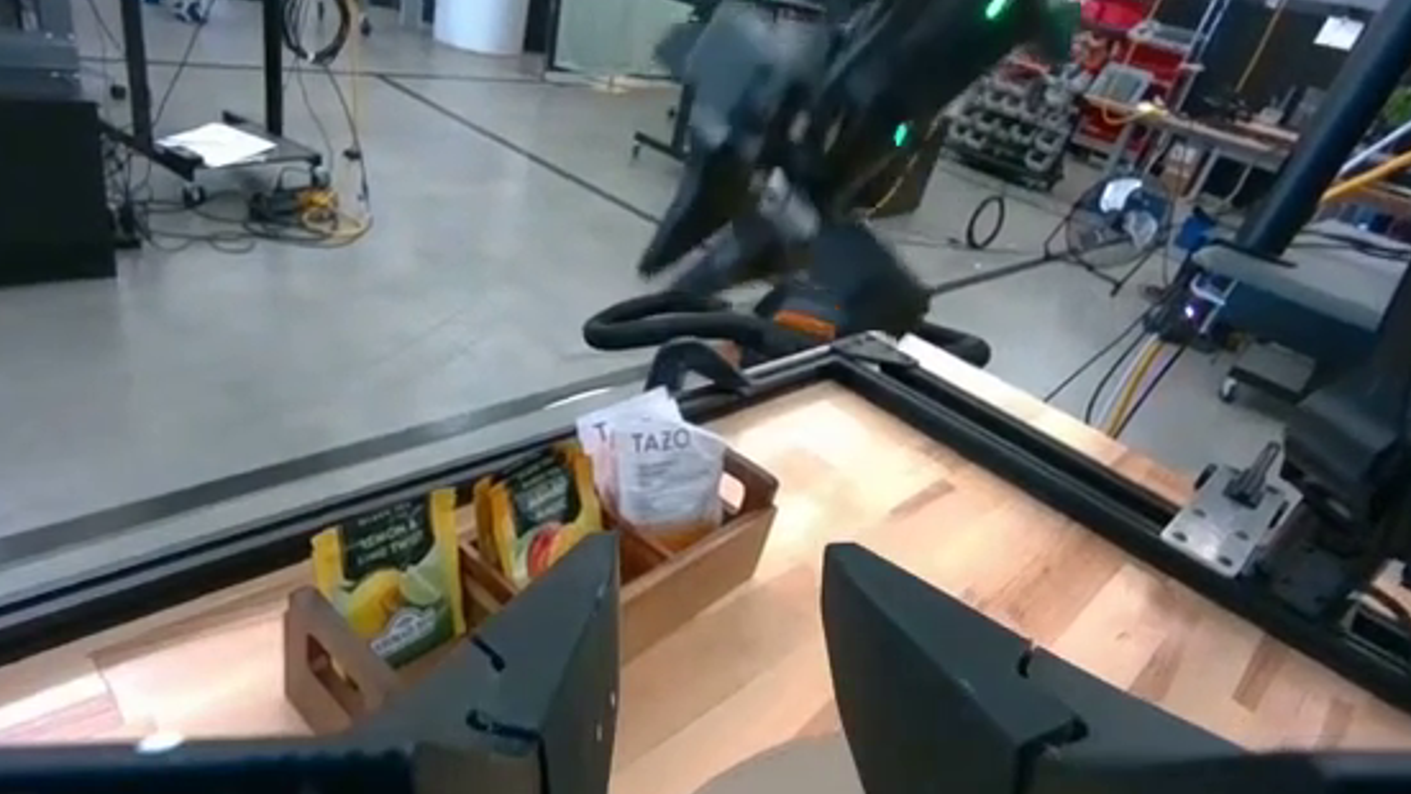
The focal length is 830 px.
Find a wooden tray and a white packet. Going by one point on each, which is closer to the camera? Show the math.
Wooden tray: at (339, 677), depth ~ 31.1 cm
White packet: at (664, 449), depth ~ 44.1 cm
Compare the depths: 31.1 < 44.1
Closer to the camera: wooden tray
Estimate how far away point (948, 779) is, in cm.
7.2
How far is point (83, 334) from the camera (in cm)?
206.4
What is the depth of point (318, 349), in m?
2.249
